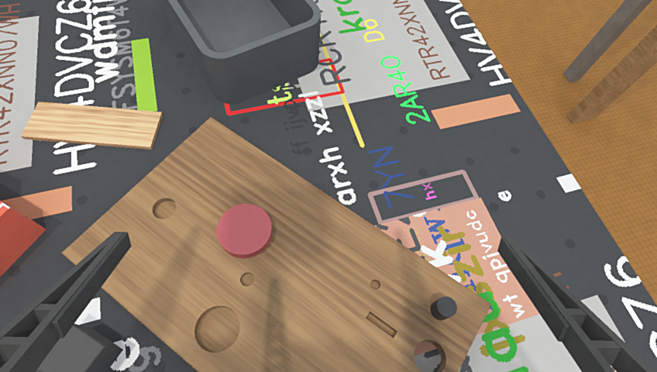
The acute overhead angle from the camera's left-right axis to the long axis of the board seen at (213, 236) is 35 degrees.
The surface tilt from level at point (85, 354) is 0 degrees.
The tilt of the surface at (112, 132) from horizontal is 0 degrees.
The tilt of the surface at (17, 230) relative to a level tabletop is 90 degrees.
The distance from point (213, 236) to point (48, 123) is 6 inches.
